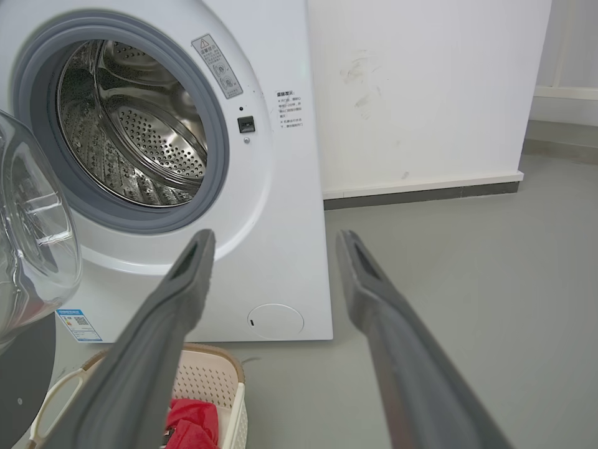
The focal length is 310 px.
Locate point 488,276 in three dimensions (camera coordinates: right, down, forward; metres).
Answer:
(0.461, 0.128, 0.798)

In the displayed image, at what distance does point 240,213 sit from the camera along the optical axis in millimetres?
505

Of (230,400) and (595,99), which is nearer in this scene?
(230,400)

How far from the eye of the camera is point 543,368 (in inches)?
23.14

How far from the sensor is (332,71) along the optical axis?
0.920 metres

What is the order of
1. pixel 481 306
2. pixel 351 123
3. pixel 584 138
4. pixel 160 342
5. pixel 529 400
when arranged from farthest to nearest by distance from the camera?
pixel 584 138 → pixel 351 123 → pixel 481 306 → pixel 529 400 → pixel 160 342

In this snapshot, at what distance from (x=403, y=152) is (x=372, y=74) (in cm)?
27.0

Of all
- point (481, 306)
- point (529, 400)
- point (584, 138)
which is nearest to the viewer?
point (529, 400)

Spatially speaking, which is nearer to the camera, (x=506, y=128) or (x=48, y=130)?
(x=48, y=130)

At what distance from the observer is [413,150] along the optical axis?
3.418 feet

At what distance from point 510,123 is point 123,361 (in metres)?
1.212

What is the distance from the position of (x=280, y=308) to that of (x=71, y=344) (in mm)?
576

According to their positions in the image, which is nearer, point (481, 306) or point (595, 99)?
point (481, 306)

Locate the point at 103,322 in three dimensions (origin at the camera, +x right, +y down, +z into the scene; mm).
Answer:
(-435, 219, 644)

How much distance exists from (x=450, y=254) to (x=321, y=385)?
0.517 m

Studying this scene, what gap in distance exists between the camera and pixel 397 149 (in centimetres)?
103.9

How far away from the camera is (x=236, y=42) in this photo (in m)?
0.364

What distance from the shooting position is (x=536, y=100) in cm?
143.7

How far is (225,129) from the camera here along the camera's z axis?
437 mm

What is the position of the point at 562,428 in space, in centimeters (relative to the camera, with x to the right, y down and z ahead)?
(41.5, 32.0, 50.2)

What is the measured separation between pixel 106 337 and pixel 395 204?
3.177ft

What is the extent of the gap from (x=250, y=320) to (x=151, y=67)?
0.638 m

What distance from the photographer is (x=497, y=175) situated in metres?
1.084
